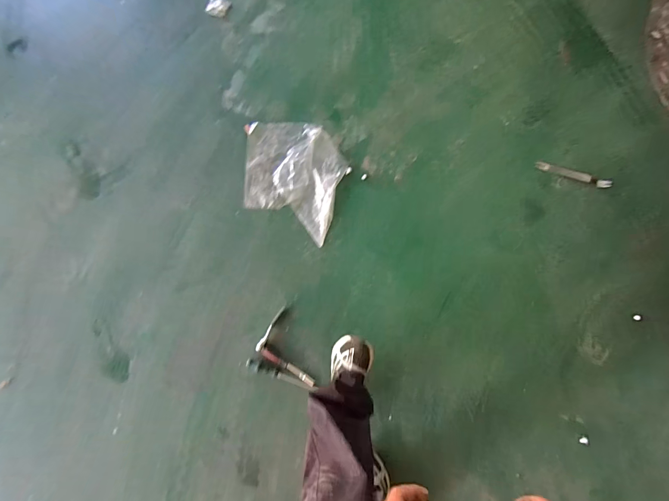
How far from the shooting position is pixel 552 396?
99.5 cm

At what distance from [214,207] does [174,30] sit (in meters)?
0.644

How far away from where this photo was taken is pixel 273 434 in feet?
3.258

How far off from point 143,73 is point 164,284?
2.436 ft

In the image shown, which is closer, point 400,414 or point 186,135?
point 400,414

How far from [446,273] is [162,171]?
1.017m

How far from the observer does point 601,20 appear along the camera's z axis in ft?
3.709

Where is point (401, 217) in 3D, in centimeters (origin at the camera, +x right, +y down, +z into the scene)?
(21.9, -11.0, 107.4)

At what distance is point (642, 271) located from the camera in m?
1.018

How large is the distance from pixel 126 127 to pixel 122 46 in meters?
0.273

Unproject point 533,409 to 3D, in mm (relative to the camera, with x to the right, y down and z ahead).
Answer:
(605, 485, 991)

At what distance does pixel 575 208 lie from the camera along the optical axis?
1054 mm

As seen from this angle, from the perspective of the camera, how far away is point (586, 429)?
0.974m

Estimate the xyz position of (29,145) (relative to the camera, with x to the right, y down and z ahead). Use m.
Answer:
(-1.067, -0.369, 1.144)

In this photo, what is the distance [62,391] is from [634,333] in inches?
70.93

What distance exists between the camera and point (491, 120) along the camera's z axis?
3.640 ft

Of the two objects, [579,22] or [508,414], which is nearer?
[508,414]

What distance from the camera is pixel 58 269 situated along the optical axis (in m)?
1.090

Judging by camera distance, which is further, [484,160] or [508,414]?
[484,160]

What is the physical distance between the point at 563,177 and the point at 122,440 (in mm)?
1640

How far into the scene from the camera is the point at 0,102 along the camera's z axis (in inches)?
44.48
